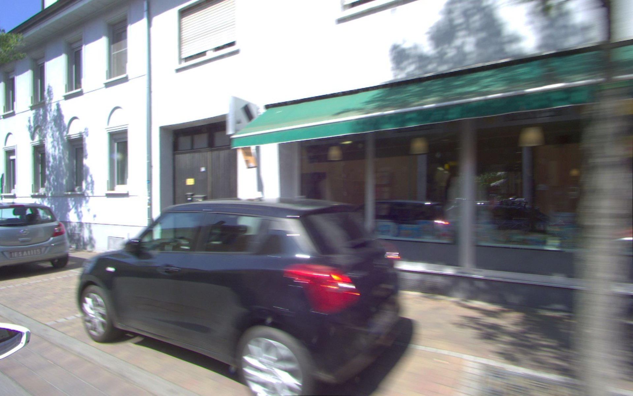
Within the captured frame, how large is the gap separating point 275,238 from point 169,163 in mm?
7327

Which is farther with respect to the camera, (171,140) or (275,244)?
(171,140)

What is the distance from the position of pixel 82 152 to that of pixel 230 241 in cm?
1117

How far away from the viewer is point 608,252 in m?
1.78

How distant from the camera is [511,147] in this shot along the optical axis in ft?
30.8

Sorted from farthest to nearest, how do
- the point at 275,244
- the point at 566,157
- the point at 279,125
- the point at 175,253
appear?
1. the point at 566,157
2. the point at 279,125
3. the point at 175,253
4. the point at 275,244

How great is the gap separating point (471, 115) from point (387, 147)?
6.18 meters

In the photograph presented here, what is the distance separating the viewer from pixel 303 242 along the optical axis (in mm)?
2471

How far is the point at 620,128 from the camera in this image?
1.73 meters

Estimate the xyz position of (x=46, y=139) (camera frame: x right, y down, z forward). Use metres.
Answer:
(-9.70, -2.23, 11.62)

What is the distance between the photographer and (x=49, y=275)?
269 inches

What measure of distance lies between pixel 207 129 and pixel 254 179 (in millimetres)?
2411

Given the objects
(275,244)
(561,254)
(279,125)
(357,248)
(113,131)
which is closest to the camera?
(275,244)

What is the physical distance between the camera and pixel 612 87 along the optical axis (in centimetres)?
173

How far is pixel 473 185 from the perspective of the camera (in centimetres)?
469

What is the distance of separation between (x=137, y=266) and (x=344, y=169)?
26.1 feet

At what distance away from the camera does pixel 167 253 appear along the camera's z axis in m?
3.57

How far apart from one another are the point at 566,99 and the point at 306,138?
304 centimetres

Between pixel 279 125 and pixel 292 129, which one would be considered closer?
pixel 292 129

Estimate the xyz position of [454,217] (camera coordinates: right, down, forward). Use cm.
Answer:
(226, 22, 530)

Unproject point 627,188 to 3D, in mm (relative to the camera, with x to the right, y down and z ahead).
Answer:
(1626, -76, 1695)

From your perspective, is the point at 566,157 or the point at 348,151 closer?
the point at 566,157

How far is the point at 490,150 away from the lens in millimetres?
10277
